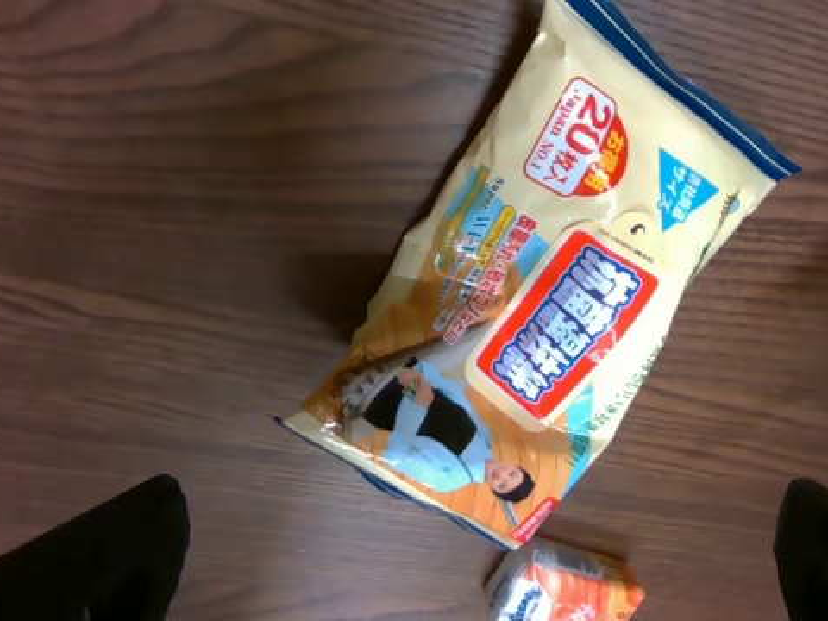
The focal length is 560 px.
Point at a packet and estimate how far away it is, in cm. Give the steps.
Position in the image: (614, 173)
Edges: (405, 497), (678, 76)
Span in pixels = √((678 − 405)² + (497 − 76)²) = 502 px
Actual span ≈ 19.8 cm
Distance = focal length × actual span / span in pixels = 560 × 19.8 / 502 = 22.1 cm
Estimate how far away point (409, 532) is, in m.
0.31
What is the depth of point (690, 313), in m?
0.28
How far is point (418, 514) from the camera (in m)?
0.30
